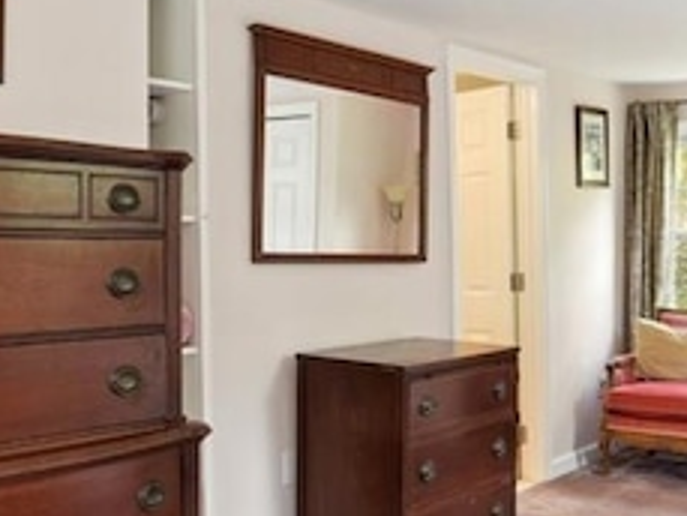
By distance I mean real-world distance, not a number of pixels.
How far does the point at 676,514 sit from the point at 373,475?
188cm

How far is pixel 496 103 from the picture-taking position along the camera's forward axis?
203 inches

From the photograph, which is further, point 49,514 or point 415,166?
point 415,166

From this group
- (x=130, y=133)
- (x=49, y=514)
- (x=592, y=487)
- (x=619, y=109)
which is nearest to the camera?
(x=49, y=514)

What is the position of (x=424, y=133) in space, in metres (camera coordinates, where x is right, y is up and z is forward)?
(0.36, 0.56, 4.26)

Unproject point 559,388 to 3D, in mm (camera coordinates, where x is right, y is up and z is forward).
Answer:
(1172, -712, 5212)

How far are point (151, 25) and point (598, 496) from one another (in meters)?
3.16

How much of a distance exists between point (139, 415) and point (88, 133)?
899mm

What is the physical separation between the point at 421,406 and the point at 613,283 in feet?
9.40

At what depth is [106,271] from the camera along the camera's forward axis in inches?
83.4

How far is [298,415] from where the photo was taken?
11.8 ft

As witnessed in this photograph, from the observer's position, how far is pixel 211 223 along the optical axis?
3297mm

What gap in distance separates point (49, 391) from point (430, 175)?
2.62m

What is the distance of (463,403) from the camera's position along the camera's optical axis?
3.54 m

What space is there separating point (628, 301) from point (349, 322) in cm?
259

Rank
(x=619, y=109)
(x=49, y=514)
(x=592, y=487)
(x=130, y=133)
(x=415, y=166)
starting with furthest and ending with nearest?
(x=619, y=109) > (x=592, y=487) > (x=415, y=166) > (x=130, y=133) > (x=49, y=514)

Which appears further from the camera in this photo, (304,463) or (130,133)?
(304,463)

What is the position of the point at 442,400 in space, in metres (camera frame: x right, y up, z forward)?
(0.35, -0.51, 3.42)

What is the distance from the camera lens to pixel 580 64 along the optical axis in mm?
5183

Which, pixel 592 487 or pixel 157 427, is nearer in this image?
pixel 157 427

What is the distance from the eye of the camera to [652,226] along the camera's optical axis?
5.78 meters

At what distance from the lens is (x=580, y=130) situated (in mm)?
5455

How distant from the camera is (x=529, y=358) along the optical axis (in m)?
5.07
